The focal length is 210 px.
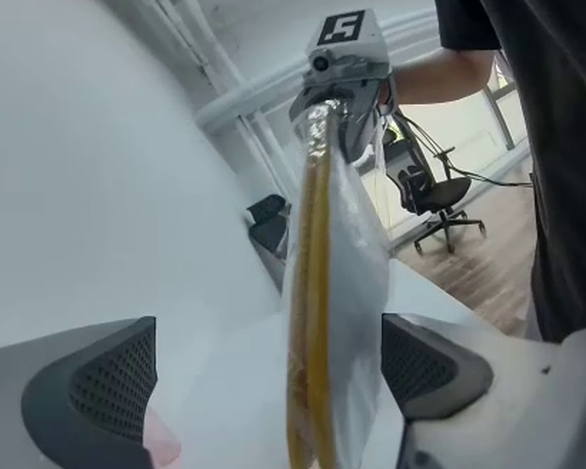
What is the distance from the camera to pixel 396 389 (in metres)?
0.074

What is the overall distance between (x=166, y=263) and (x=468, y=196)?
111.31 inches

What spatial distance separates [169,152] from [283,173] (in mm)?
1223

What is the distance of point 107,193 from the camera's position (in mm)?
436

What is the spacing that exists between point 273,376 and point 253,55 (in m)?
2.529

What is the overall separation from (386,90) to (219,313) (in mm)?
779

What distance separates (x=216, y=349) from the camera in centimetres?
58.8

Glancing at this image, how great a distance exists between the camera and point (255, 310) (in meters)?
1.028

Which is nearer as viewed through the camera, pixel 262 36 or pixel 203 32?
pixel 203 32

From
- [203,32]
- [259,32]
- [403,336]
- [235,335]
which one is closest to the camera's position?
[403,336]

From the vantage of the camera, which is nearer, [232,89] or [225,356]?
[225,356]

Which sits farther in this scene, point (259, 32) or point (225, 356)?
point (259, 32)

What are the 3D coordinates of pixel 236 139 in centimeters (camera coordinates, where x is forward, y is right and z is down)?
(199.7, -56.3, -96.1)

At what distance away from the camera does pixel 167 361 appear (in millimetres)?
412

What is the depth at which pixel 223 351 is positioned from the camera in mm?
567

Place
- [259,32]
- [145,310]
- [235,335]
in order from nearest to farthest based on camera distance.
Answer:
1. [145,310]
2. [235,335]
3. [259,32]

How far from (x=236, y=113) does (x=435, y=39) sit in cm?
241.1

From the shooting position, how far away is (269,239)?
5.127 ft

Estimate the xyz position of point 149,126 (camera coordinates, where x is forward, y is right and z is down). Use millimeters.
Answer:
(789, -655, -490)

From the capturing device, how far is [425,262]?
1.750 metres

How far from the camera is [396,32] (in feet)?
4.737

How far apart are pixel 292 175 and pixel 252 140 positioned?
513mm

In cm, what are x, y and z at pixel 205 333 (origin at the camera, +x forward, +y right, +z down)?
(59.5, -25.9, 30.5)
